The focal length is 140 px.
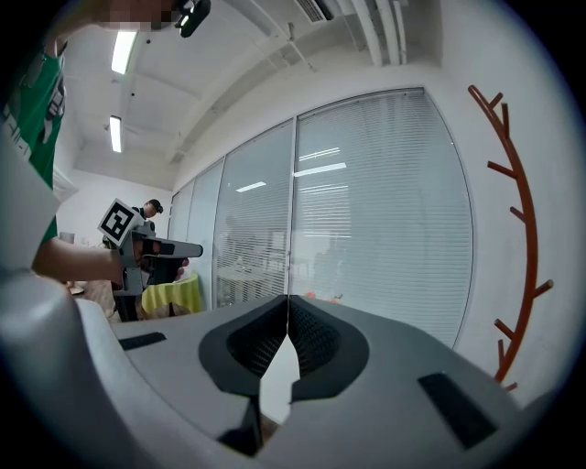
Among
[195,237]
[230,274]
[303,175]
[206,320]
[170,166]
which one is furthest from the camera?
[170,166]

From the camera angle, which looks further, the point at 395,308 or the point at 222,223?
the point at 222,223

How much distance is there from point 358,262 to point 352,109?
111.8 centimetres

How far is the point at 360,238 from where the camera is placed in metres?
0.732

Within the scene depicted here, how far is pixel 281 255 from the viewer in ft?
3.308

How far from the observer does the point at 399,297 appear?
22.56 inches

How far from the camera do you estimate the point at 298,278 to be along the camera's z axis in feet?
3.018

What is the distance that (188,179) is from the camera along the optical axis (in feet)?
8.516

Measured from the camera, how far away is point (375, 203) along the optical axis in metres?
0.703

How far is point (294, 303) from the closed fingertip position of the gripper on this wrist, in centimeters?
1.7

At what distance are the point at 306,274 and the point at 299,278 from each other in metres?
0.062

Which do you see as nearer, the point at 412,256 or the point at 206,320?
the point at 206,320

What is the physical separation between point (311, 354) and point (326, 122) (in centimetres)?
130.2

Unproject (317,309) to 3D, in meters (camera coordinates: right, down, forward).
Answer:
(0.017, 0.051, 0.081)

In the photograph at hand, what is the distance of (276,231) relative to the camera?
1.055m

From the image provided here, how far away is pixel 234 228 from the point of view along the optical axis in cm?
135.6

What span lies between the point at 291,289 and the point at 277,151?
1166 mm

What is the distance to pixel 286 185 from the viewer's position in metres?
1.058

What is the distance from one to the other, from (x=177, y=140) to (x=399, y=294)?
15.397 feet

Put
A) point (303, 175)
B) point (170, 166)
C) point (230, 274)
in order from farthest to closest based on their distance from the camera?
point (170, 166)
point (230, 274)
point (303, 175)

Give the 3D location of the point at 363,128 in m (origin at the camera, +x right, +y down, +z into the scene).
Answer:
(0.499, -0.702, 0.763)

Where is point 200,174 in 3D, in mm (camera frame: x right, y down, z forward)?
(-1695, -1042, 2210)

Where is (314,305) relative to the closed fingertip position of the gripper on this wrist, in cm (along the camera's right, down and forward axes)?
(2.3, -0.2, -2.0)

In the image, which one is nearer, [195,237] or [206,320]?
[206,320]

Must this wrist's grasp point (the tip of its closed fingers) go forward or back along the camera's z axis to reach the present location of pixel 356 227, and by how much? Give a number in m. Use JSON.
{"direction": "forward", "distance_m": 0.645}

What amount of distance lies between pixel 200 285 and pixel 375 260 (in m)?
2.162

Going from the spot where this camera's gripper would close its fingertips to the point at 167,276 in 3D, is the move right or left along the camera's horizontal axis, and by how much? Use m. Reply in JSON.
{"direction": "left", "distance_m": 0.238}
